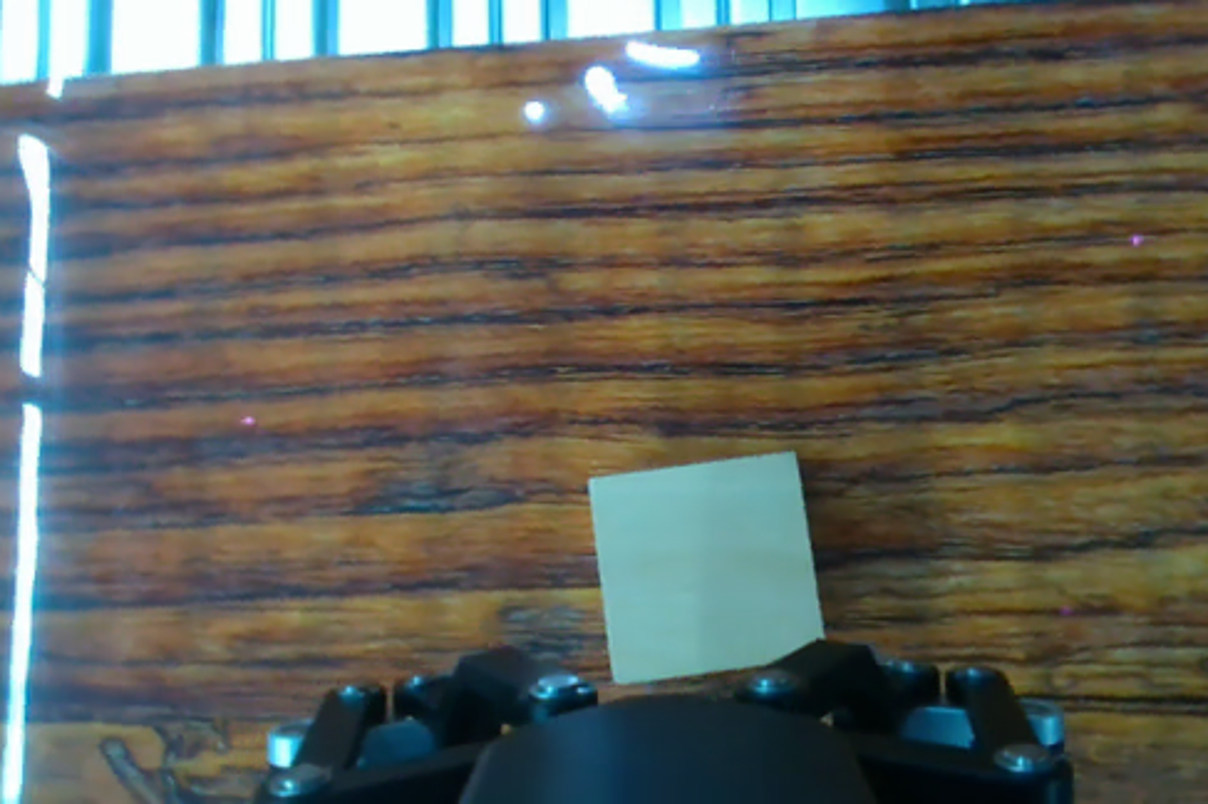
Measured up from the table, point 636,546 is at 6 cm.
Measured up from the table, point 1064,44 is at 0 cm.
